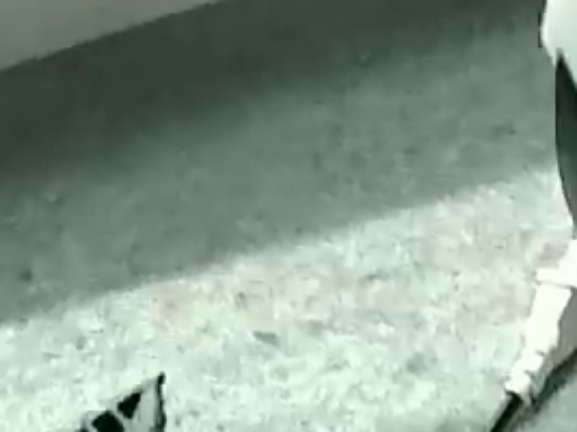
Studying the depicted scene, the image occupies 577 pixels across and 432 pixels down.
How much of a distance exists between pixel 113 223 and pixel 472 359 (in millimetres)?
155

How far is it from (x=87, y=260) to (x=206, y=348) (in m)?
0.073

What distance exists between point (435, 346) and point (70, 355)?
0.413ft

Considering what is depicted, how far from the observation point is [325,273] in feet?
1.112

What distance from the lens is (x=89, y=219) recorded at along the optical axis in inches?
15.27

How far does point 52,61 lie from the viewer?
0.483 meters

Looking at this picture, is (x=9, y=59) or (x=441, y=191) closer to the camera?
(x=441, y=191)

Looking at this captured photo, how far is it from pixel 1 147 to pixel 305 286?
0.591ft

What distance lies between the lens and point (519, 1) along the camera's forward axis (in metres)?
0.428

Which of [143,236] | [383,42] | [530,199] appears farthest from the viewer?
[383,42]

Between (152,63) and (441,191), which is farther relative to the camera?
(152,63)

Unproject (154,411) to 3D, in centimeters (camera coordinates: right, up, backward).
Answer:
(-1.6, -2.4, -11.8)

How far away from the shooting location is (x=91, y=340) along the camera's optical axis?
0.339 m

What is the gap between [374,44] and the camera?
43.0 cm

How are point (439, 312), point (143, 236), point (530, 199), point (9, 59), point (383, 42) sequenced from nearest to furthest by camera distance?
point (439, 312) < point (530, 199) < point (143, 236) < point (383, 42) < point (9, 59)

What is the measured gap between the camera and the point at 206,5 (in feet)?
1.596

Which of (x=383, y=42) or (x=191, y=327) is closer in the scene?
(x=191, y=327)

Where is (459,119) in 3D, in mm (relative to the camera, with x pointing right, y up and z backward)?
(65, 37, -382)

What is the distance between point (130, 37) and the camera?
1.577ft

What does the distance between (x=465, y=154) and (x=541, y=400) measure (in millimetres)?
111

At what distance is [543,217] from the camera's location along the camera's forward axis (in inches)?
13.23

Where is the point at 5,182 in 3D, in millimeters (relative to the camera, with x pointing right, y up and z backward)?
(-123, 15, -419)

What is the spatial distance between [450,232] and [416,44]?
0.377 feet
